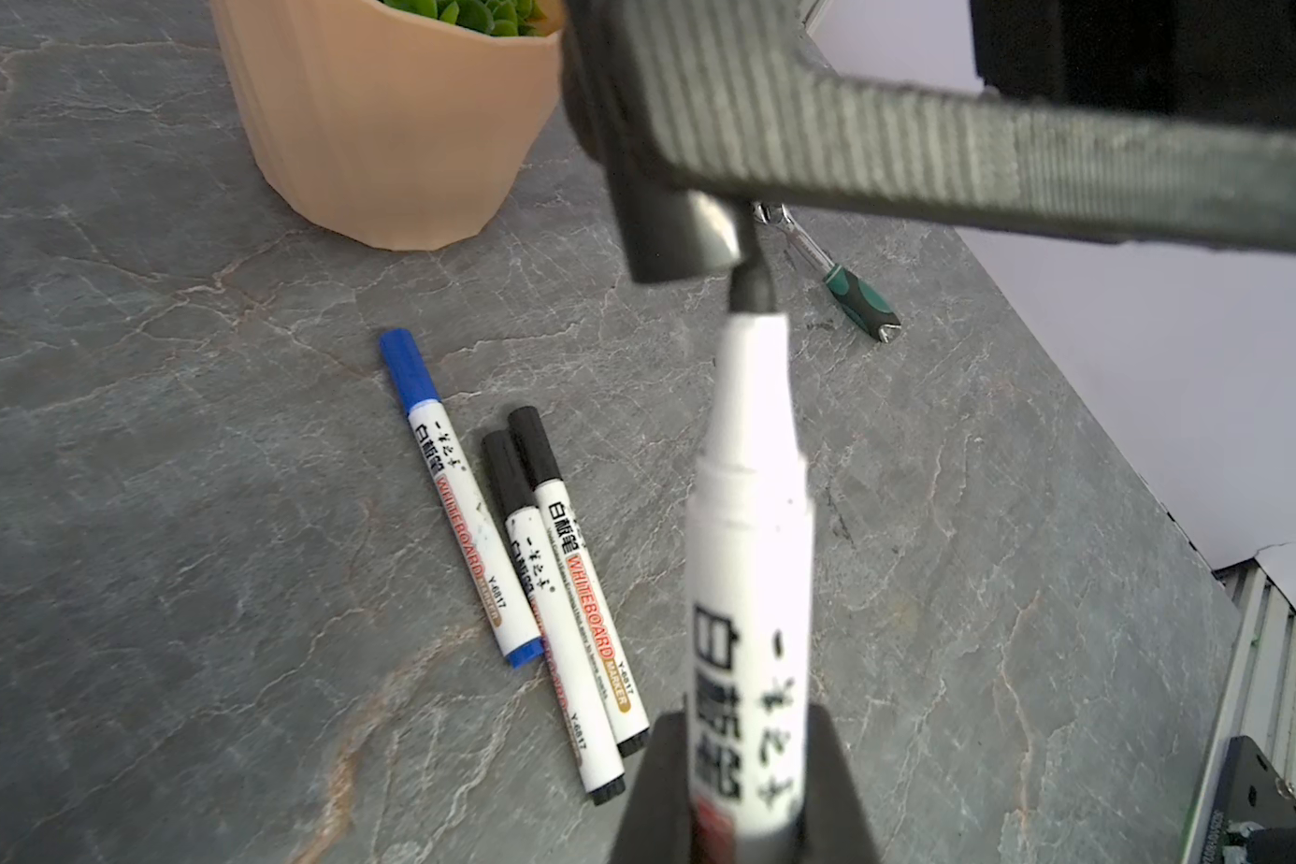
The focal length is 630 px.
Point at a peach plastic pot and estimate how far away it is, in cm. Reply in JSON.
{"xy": [394, 109], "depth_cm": 22.2}
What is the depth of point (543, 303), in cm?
32.4
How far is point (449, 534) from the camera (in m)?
0.246
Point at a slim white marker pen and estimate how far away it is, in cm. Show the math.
Location: (444, 456)
Opposite edges: (394, 329), (528, 661)
Size in pixels = √((528 - 394)² + (661 - 329)²) = 358 px
Real size ≈ 13.7 cm
Distance = focal length × real size / size in pixels = 630 × 13.7 / 358 = 24.1 cm
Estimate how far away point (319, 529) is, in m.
0.225
